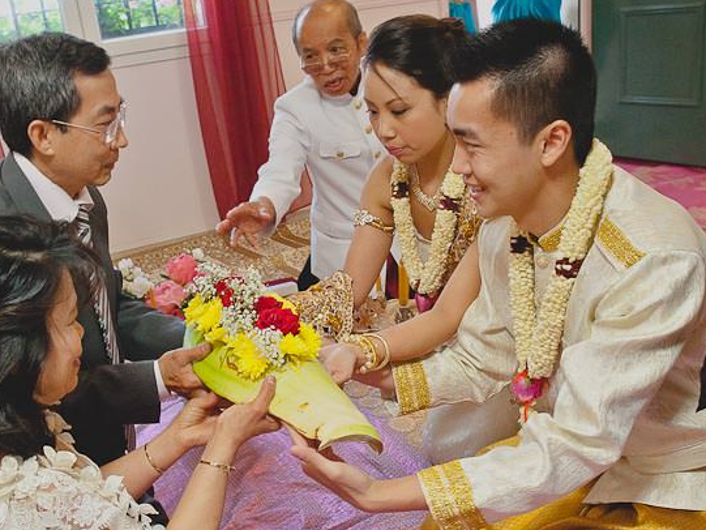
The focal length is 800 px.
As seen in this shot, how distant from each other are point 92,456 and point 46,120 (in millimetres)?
1068

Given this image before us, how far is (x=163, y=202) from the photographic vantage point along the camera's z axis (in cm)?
670

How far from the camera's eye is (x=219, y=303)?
2.07m

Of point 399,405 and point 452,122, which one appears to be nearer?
point 452,122

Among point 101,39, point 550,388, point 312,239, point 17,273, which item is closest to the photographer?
point 17,273

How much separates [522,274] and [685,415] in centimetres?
50

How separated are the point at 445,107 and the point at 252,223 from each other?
103 cm

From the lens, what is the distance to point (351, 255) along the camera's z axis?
318 cm

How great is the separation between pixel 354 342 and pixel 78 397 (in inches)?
34.6

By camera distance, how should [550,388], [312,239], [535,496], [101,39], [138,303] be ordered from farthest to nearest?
[101,39] → [312,239] → [138,303] → [550,388] → [535,496]

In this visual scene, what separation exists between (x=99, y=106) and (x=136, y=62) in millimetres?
4152

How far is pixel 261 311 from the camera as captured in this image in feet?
6.77

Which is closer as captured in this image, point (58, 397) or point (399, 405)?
point (58, 397)

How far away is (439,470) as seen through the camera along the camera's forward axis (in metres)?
1.79

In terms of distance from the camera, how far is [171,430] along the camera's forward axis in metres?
2.03

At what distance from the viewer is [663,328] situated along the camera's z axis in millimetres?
1698

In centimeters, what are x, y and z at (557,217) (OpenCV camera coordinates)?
(48, -11, 196)

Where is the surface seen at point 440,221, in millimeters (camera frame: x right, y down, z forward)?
(292, -145, 2754)

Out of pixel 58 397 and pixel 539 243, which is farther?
pixel 539 243

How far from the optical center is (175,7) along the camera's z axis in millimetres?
6476

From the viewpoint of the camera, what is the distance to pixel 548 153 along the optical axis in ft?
6.05

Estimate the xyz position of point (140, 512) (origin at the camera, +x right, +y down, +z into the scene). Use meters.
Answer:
(-0.42, 0.49, 1.53)

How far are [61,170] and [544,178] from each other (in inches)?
58.3
